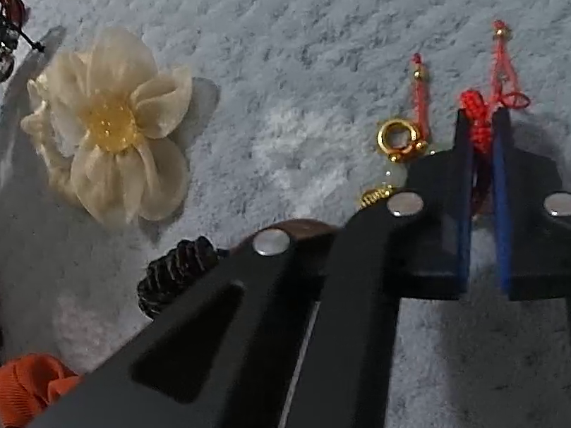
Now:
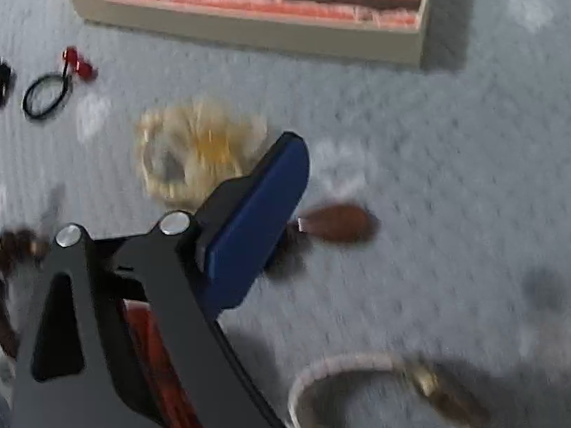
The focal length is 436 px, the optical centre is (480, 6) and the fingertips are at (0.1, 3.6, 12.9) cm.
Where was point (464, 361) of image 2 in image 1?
out of view
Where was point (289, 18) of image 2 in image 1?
out of view
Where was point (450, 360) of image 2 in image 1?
out of view
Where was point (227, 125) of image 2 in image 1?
[134, 81]
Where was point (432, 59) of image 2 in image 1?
out of view
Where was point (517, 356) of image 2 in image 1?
out of view
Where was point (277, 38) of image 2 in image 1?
out of view
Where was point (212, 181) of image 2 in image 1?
[111, 179]
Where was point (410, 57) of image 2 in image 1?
out of view
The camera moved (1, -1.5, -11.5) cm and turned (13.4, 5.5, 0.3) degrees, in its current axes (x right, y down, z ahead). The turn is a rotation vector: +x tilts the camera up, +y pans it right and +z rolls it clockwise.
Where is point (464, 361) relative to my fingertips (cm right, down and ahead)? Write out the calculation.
Match in image 1: out of view, so can't triangulate
Depth by eye ≈ 14.5 cm
Right of the camera ≈ -0.7 cm
Down from the camera ≈ 15.7 cm
From the fingertips = (right, down, depth) - fingertips = (-0.7, 15.7, 14.5) - (0.1, 3.6, 12.9) = (-0.8, 12.1, 1.6) cm
Between the fingers? no
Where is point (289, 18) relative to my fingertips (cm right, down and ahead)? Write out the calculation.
Match in image 1: out of view, so can't triangulate
Depth by eye ≈ 25.4 cm
Right of the camera ≈ -11.9 cm
Down from the camera ≈ 0.8 cm
From the fingertips = (right, down, depth) - fingertips = (-11.9, 0.8, 25.4) - (0.1, 3.6, 12.9) = (-12.0, -2.8, 12.5) cm
Between the fingers? no
